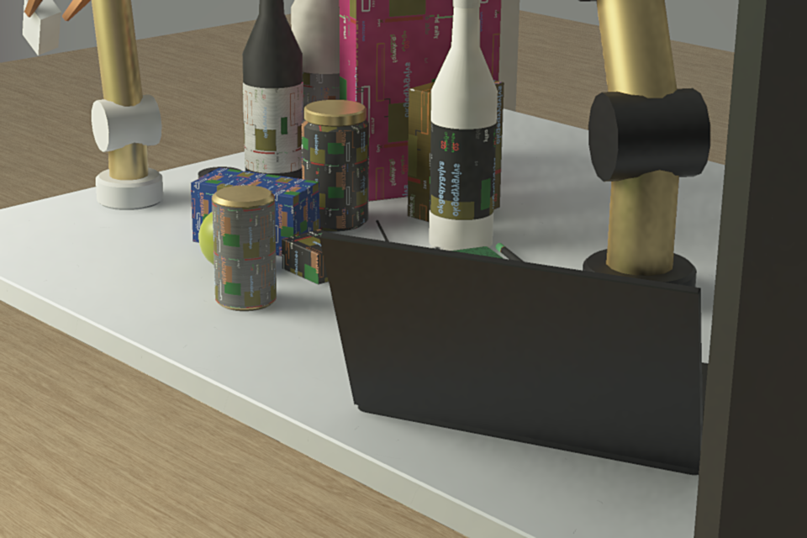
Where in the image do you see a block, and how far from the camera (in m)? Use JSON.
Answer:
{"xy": [43, 27], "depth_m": 2.231}

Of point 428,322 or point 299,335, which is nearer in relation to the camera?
point 428,322

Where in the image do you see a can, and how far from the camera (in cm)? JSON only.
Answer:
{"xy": [245, 247], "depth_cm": 167.4}

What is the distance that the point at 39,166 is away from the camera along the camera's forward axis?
205.55 inches

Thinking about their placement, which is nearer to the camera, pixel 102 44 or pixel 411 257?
pixel 411 257

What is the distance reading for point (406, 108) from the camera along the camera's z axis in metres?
2.04

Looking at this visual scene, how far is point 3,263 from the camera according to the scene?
183.2cm

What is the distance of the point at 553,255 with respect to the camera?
187.8 cm

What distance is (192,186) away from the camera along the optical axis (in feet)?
6.18

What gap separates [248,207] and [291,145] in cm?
38.9

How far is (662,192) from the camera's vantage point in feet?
5.54

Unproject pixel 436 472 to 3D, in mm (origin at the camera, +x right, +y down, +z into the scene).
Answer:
(28, 173, 1361)

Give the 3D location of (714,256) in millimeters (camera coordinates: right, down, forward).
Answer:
(364, -14, 1881)

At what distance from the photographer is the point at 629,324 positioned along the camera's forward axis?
127.7 centimetres

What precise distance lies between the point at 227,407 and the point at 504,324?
0.33 m

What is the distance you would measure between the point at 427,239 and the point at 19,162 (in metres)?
3.59

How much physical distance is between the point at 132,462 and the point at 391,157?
4.688 feet

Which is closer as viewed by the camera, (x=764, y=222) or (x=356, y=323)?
(x=764, y=222)

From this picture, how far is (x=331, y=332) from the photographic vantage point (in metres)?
1.65
